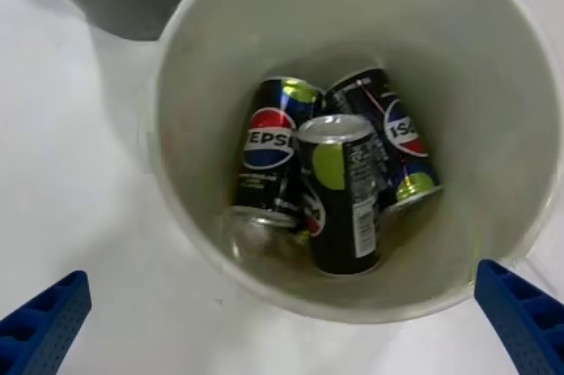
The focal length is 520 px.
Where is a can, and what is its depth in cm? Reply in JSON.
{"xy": [340, 208], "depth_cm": 32.5}
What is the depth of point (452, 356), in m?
0.433
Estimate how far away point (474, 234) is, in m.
0.283
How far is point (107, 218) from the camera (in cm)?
46.3
